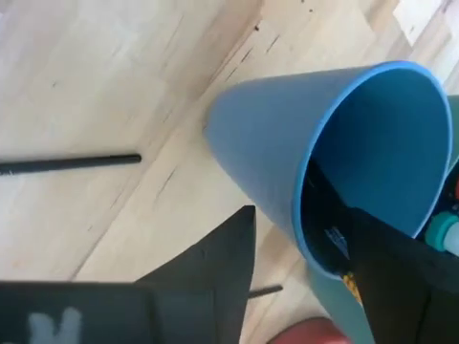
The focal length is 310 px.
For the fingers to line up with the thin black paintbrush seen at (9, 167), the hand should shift 5.6 inches left.
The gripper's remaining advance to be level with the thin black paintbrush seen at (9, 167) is 1.9 inches.
